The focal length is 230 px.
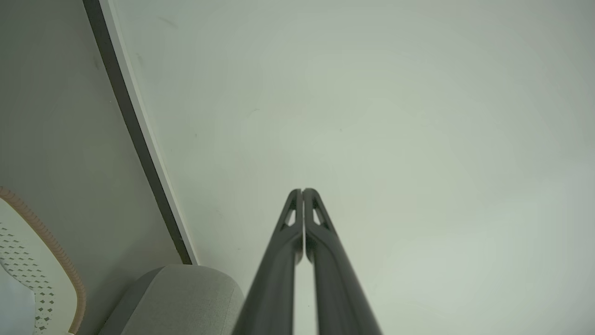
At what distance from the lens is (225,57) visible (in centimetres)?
54.9

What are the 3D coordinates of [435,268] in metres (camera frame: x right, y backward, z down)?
(0.571, -0.922, 0.376)

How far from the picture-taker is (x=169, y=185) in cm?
74.2

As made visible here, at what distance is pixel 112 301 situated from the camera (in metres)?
0.597

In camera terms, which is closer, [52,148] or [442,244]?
[52,148]

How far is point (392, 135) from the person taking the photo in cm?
64.1

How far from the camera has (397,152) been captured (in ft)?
2.190

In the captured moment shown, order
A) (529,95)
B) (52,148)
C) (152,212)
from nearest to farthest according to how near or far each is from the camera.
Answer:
(52,148) < (529,95) < (152,212)

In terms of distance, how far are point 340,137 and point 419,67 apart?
0.257 metres

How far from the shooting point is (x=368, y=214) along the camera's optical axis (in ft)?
2.601

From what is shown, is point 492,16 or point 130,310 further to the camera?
point 130,310

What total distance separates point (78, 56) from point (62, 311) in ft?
1.737

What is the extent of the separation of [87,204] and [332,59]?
2.249ft

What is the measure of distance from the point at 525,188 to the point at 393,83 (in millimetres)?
583

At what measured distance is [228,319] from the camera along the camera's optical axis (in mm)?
569

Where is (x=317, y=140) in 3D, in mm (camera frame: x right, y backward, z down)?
(57, -656, -106)

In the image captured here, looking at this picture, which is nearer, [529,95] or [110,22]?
[110,22]

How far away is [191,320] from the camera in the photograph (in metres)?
0.528

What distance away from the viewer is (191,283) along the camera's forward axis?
613mm

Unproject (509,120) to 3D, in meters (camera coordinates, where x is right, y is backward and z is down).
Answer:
(0.580, -0.598, -0.157)

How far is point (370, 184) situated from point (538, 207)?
600 mm

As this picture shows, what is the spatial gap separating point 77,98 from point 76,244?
335mm

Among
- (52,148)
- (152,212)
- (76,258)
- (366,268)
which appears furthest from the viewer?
(366,268)
